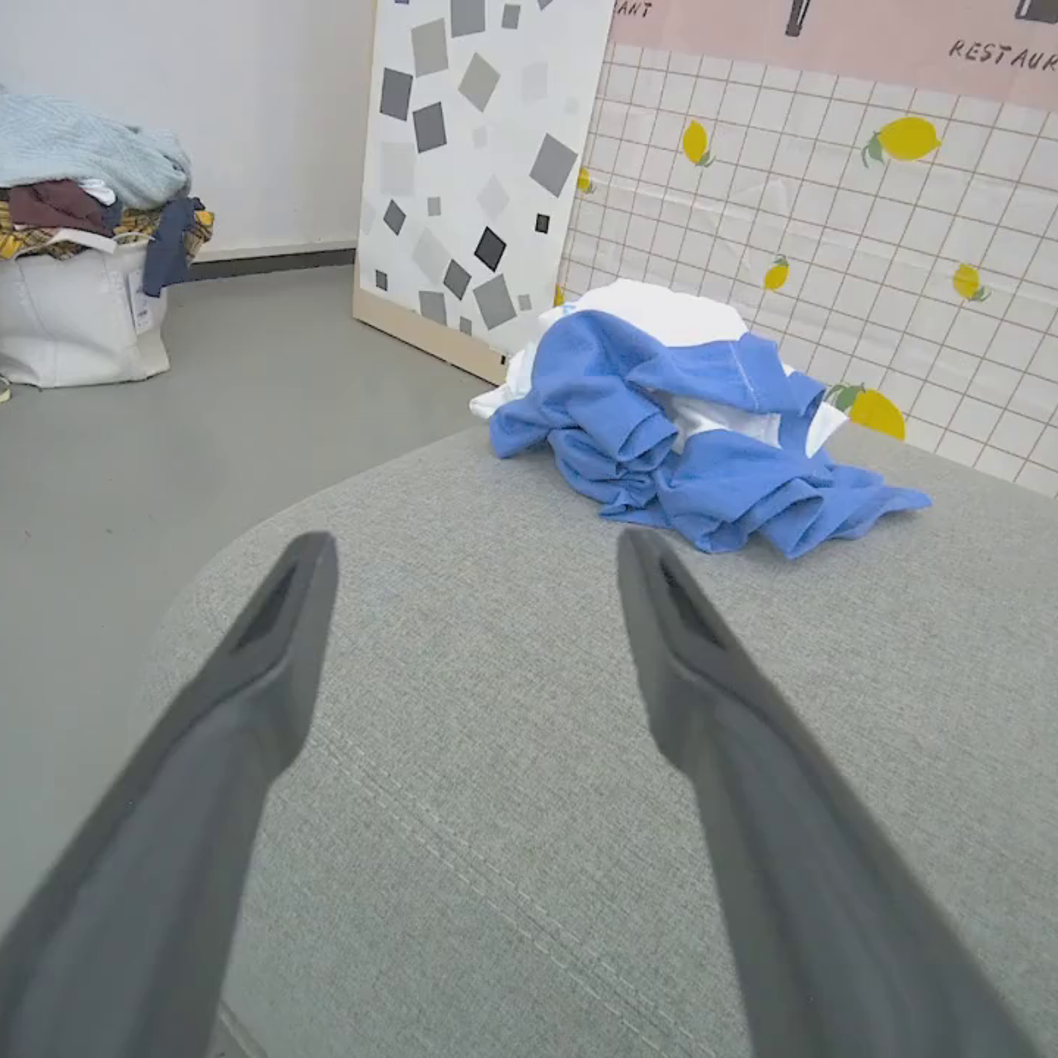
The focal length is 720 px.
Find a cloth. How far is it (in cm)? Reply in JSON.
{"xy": [725, 490], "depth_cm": 35.3}
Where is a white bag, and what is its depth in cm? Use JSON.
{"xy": [59, 318], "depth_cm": 113.5}
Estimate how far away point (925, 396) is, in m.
0.944
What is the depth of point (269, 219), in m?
1.825
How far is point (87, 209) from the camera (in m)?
1.060
